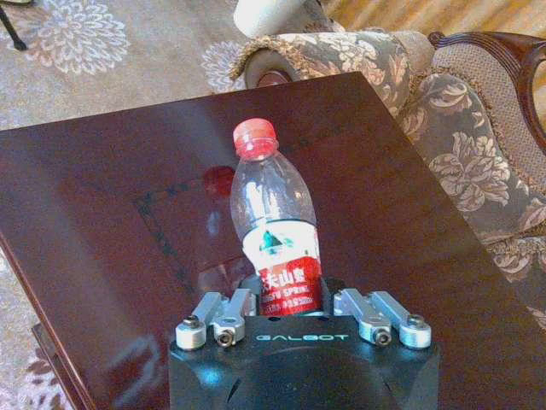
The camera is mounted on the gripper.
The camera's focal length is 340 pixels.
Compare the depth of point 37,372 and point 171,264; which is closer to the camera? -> point 171,264
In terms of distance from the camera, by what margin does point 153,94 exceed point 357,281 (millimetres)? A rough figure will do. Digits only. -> 996
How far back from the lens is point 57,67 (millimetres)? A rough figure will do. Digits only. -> 1130
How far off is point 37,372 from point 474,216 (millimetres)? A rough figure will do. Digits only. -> 1446
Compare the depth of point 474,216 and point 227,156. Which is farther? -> point 474,216
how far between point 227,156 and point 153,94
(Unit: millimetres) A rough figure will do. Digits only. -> 1170
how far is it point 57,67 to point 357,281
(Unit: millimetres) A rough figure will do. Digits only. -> 1280
